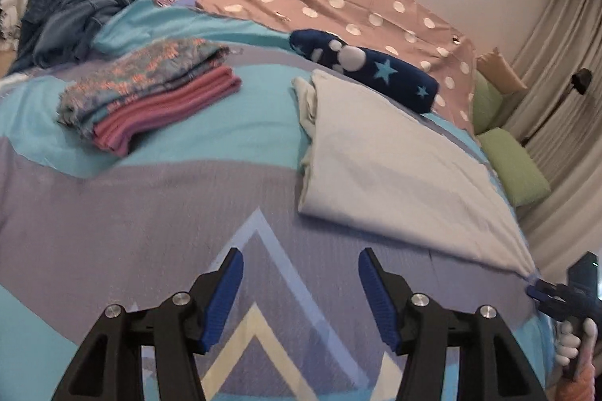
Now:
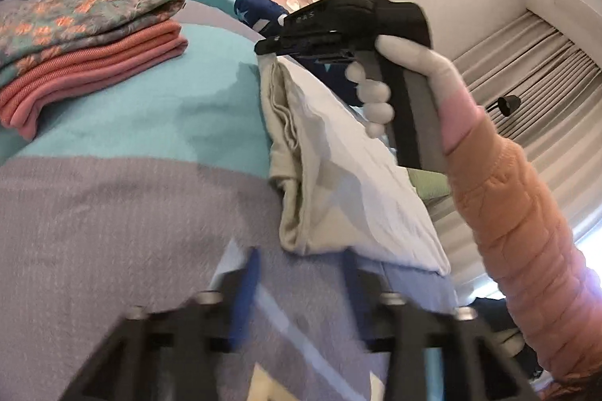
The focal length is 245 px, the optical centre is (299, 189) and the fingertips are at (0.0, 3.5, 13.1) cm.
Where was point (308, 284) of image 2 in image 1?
[327, 248]
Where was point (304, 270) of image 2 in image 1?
[324, 238]
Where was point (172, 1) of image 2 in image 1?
[219, 51]
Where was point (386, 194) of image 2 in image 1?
[446, 189]
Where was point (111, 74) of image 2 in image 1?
[182, 110]
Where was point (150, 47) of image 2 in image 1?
[211, 87]
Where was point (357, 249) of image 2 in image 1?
[395, 232]
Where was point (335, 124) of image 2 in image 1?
[379, 124]
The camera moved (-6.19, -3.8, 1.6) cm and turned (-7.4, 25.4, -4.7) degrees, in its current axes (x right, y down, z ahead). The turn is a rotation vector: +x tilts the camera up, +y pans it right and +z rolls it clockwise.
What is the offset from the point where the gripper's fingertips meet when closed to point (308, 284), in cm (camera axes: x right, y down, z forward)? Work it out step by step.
Match in image 1: (327, 248)
Lens distortion: small
With the camera's turn undone = (327, 248) rotated by (7.4, -25.4, 4.7) degrees = (212, 215)
Disparity in x = 212 - 308 = -96 px
Pixels from centre = 212 - 299 = -87 px
Depth = (focal length · move right - pixels from centre · move ahead) / disparity = (245 · (-6.19) - (-87) · 1.6) / (-96) = (-1516.55 - (-139.2)) / (-96) = -1377.35 / (-96) = 14.3 cm
Right of the camera ≈ 0.5 cm
Down from the camera ≈ 5.9 cm
From the fingertips = (right, down, depth) - fingertips = (0.5, 5.9, 14.3) - (0.0, 3.5, 13.1) = (0.5, 2.4, 1.2) cm
Would closing now pinch that exact spot? no
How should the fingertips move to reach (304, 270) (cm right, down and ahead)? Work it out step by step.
Match in image 1: (324, 238)
Lens distortion: small
With the camera's turn undone = (324, 238) rotated by (7.4, -25.4, 4.7) degrees = (209, 204)
Disparity in x = 209 - 304 = -95 px
Pixels from centre = 209 - 299 = -90 px
Depth = (focal length · move right - pixels from centre · move ahead) / disparity = (245 · (-6.19) - (-90) · 1.6) / (-95) = (-1516.55 - (-144)) / (-95) = -1372.55 / (-95) = 14.4 cm
Right of the camera ≈ 0.3 cm
Down from the camera ≈ 5.0 cm
From the fingertips = (right, down, depth) - fingertips = (0.3, 5.0, 14.4) - (0.0, 3.5, 13.1) = (0.3, 1.5, 1.3) cm
Would closing now pinch that exact spot? no
